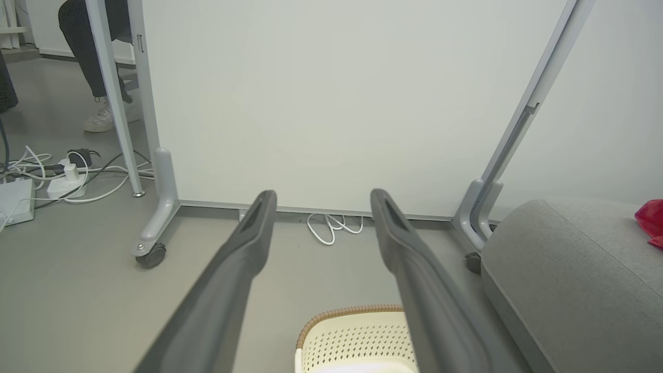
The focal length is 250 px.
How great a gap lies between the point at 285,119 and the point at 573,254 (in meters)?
0.67

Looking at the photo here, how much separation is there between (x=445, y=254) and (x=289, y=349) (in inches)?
22.78

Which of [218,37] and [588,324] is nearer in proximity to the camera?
[588,324]

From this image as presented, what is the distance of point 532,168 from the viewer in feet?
2.71

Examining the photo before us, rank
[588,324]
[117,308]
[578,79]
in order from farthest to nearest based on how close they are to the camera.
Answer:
[578,79] > [117,308] > [588,324]

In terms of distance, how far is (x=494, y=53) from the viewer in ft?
2.06

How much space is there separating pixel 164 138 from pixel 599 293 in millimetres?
954

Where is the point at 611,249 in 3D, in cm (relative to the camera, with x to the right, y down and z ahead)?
(48.4, 12.2, 41.2)

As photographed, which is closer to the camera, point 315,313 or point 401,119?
point 315,313

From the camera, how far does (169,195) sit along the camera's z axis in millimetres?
717

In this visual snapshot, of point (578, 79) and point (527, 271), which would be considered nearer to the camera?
point (527, 271)

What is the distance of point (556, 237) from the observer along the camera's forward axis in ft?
1.60

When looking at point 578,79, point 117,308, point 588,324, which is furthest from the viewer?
point 578,79

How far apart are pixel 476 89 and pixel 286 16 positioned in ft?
1.69

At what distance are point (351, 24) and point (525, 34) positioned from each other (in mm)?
442

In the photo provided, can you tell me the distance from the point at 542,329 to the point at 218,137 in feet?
2.73

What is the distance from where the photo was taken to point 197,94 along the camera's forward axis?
601mm

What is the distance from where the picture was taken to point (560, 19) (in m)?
0.60

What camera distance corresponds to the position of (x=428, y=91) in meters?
0.66

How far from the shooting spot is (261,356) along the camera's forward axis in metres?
0.50

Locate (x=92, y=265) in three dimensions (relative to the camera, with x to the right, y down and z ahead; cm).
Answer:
(-59.2, 21.4, 60.0)

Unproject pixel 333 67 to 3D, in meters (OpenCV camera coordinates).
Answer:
(0.004, -0.268, 0.604)

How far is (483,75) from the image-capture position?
65.3 centimetres
